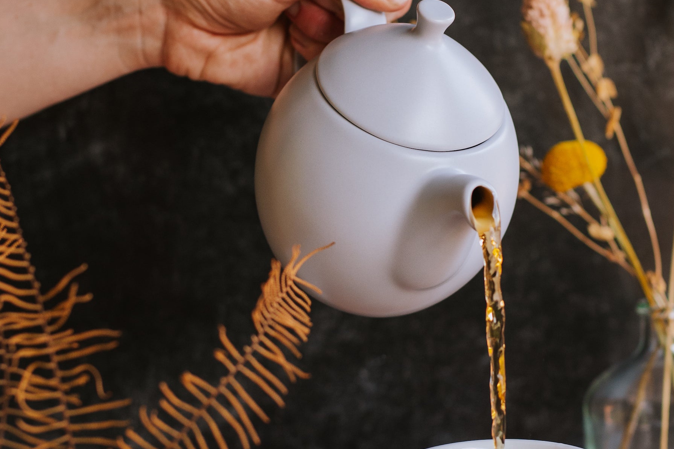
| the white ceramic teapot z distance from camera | 49.3 cm. |
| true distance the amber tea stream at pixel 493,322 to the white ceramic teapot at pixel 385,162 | 8.3 cm. |
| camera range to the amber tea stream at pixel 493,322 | 51.9 cm. |
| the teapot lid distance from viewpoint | 50.3 cm. |
